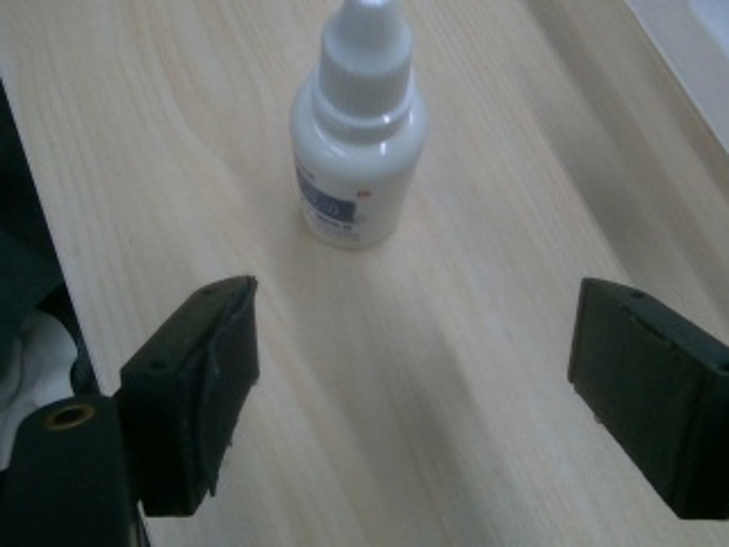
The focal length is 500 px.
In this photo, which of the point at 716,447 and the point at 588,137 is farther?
the point at 588,137

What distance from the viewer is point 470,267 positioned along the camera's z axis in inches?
6.12

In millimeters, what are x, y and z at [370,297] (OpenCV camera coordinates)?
(2, 7, 151)

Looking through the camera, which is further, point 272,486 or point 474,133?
point 474,133

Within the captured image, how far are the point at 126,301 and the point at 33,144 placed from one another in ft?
0.200

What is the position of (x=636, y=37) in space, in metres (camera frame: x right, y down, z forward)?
(0.100, -0.087, 0.180)

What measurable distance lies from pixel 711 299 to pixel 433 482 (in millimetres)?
107

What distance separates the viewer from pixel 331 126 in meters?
0.101

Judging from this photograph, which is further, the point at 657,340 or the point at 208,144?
the point at 208,144

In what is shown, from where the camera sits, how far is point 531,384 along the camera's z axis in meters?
0.148

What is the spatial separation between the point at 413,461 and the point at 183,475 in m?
0.086

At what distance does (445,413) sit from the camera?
14.4 cm

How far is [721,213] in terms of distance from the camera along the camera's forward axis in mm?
165

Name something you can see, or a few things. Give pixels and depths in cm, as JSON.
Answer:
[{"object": "bottle", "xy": [356, 147], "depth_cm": 10.3}]

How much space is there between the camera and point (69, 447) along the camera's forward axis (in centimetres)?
5.9

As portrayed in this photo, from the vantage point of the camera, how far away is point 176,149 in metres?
0.159

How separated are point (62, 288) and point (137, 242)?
0.305 feet

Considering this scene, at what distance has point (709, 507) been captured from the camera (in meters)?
0.071
